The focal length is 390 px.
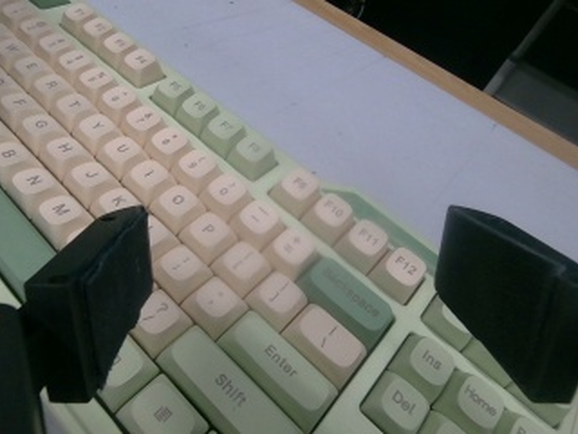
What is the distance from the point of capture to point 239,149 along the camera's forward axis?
184 millimetres

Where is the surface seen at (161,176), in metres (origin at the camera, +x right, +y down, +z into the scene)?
(-0.055, -0.017, 0.165)

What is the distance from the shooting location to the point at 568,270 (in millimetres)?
71

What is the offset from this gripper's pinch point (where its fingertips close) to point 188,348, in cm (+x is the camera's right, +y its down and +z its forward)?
(-3.4, 3.6, 1.2)

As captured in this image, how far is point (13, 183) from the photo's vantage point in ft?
0.475

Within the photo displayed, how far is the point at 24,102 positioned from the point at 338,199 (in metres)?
0.151

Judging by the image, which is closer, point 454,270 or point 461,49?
point 454,270

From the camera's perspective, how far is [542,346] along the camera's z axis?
7.3 cm

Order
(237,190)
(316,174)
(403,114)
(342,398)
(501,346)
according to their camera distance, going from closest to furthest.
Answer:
(501,346), (342,398), (237,190), (316,174), (403,114)

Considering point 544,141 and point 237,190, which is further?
point 544,141

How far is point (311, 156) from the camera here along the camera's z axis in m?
0.256

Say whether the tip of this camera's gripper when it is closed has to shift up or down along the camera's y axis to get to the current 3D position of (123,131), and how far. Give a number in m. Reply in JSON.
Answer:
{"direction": "up", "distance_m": 0.047}

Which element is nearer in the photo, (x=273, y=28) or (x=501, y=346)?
(x=501, y=346)

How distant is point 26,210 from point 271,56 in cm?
24.2

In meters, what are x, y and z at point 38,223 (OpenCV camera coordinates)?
(-0.094, 0.002, 0.141)

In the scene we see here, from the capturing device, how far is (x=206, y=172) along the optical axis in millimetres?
171

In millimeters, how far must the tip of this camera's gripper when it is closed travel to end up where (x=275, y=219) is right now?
51

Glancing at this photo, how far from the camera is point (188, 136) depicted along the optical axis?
191 millimetres

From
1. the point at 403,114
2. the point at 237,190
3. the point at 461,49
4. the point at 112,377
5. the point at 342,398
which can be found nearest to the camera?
the point at 112,377

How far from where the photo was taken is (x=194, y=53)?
0.299m

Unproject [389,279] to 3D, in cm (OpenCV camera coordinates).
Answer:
(4.0, 2.5, 16.1)

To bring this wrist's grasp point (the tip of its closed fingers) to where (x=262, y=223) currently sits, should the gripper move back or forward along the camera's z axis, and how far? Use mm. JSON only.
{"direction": "forward", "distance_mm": 49}

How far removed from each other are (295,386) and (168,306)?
0.049 m

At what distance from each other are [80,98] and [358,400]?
0.588 ft

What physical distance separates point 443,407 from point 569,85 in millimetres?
1606

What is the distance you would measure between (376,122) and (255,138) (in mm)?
148

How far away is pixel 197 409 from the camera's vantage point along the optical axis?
0.394 feet
